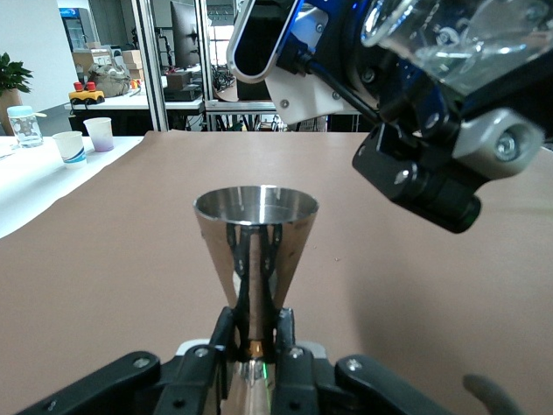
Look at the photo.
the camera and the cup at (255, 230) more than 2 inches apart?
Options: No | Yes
Yes
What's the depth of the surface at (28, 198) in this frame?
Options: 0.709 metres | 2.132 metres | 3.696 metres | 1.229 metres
0.709 metres
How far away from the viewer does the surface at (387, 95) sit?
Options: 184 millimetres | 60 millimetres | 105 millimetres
184 millimetres
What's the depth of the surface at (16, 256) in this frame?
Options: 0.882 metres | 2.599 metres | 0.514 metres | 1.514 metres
0.514 metres
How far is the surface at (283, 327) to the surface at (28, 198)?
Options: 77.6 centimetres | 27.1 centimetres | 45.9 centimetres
77.6 centimetres
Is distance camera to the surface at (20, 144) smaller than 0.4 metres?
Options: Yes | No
No
